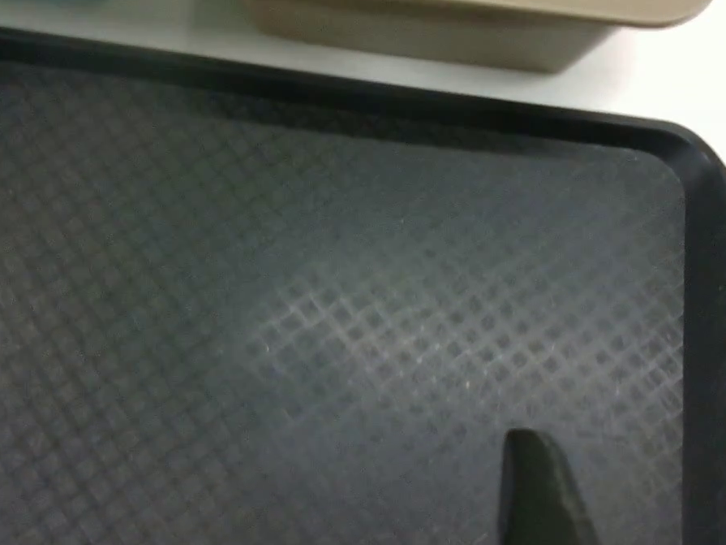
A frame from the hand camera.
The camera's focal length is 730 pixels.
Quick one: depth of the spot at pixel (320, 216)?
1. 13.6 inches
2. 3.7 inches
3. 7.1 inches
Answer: 1
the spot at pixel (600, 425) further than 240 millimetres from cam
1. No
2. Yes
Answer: 2
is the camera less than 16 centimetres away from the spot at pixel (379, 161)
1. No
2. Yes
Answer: 1
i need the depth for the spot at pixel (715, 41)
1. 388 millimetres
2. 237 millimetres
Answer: 1
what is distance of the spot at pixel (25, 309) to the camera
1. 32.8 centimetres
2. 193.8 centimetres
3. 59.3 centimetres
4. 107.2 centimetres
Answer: 1
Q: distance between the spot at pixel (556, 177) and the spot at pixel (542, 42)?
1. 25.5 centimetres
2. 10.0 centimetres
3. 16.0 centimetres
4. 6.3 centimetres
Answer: 4
